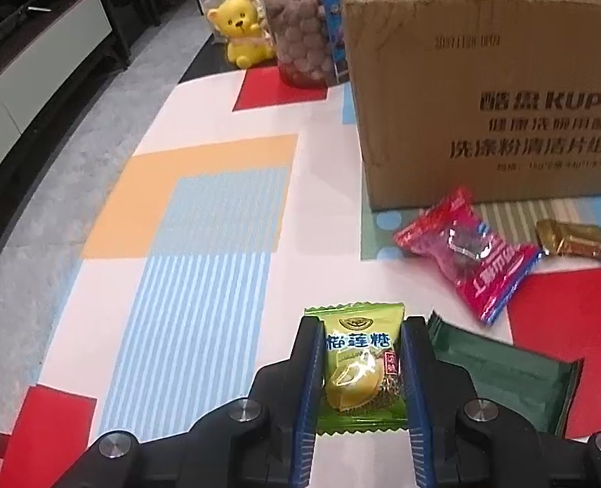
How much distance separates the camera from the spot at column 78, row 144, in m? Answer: ~1.316 metres
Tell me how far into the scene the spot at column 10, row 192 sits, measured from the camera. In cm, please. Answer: ~117.4 centimetres
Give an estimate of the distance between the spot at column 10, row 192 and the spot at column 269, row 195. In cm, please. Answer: ~126.6 centimetres
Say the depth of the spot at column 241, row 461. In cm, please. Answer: ~7.2 centimetres
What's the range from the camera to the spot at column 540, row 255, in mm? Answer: ~225 millimetres
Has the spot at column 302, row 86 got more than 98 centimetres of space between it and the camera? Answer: no
